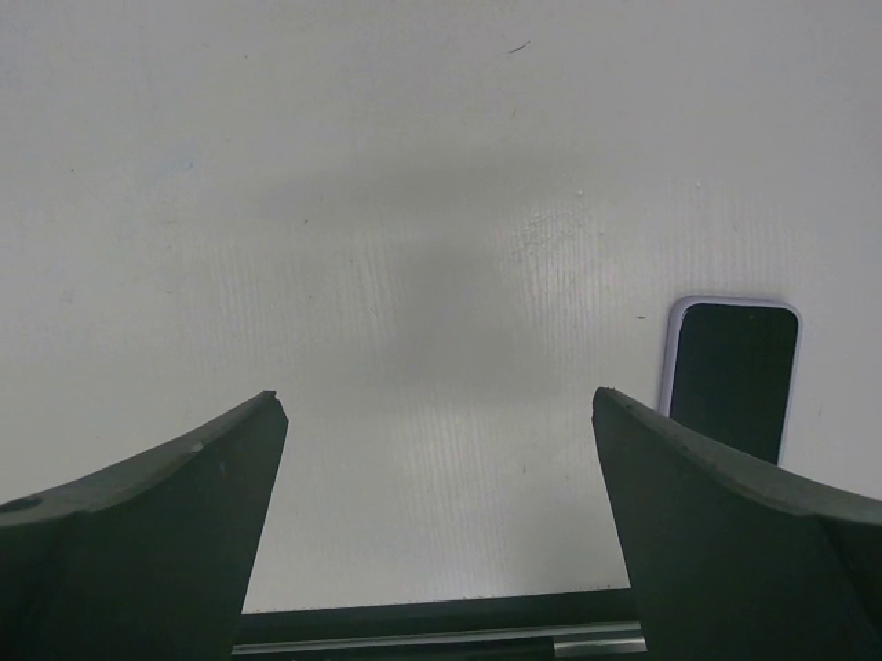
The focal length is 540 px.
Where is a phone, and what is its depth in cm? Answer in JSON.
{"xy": [731, 357], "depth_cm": 31.8}
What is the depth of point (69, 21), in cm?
31.2
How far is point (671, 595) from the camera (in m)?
0.099
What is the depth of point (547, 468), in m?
0.342
